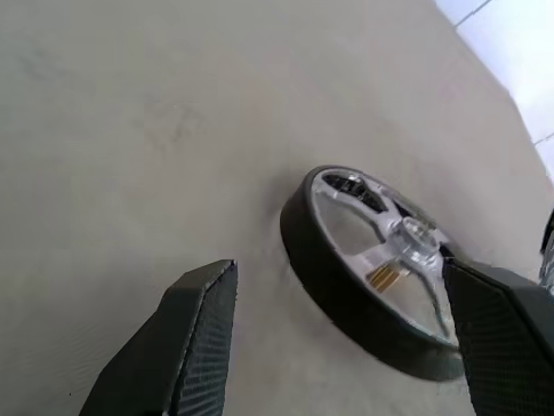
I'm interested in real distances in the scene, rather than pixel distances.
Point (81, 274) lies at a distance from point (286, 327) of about 6 centimeters.
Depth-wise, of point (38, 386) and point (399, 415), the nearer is point (38, 386).
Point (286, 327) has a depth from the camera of 14 centimeters.
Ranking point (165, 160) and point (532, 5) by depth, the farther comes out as point (532, 5).
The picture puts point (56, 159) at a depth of 12 centimeters.
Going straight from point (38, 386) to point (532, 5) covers 84 centimeters.
